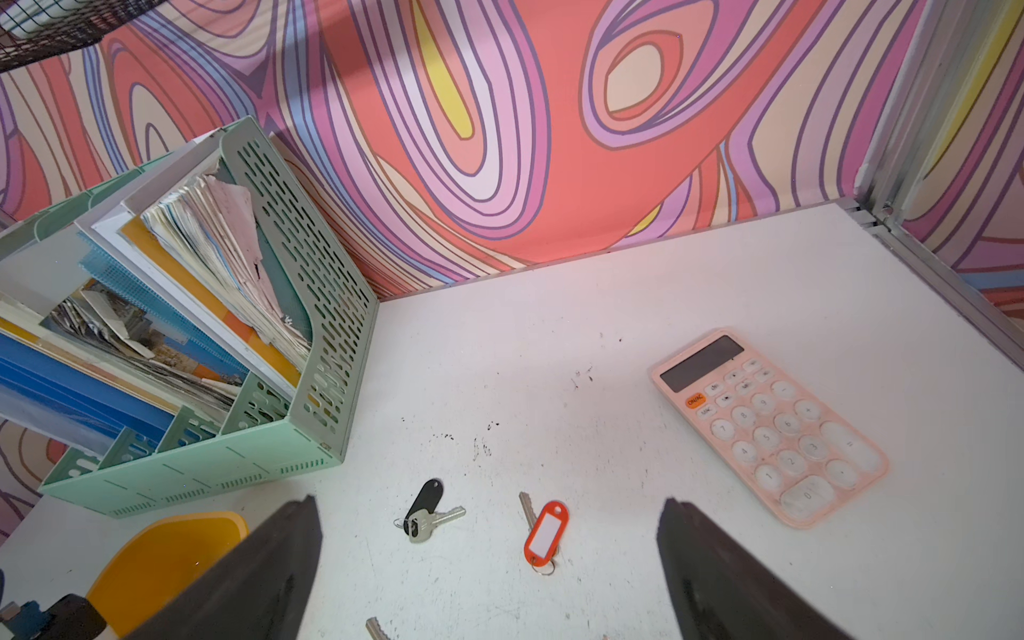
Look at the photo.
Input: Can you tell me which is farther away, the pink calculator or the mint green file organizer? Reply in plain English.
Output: That would be the mint green file organizer.
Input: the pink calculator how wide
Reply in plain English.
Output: 3.6 inches, roughly.
